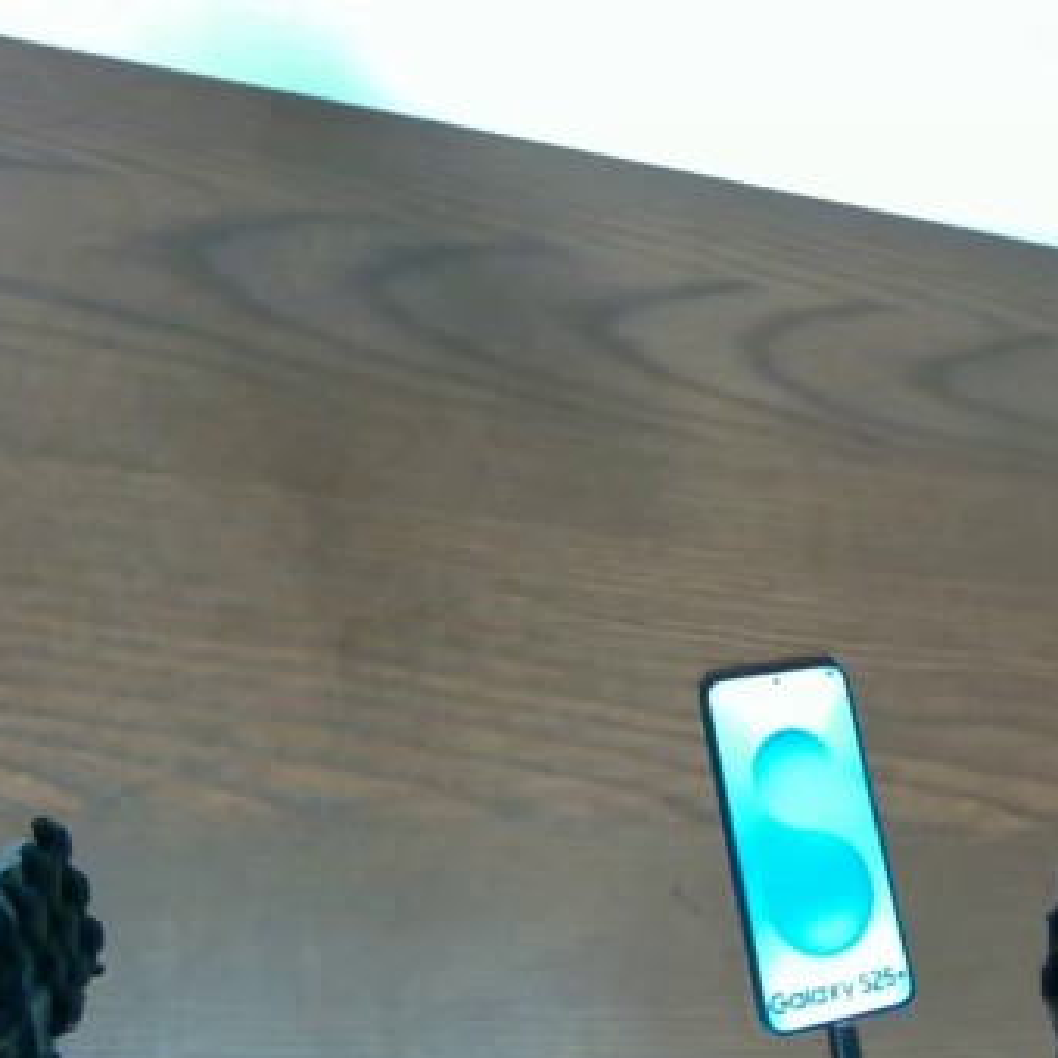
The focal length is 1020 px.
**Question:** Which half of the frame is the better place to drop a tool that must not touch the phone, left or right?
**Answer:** left

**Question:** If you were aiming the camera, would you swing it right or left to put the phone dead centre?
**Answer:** right

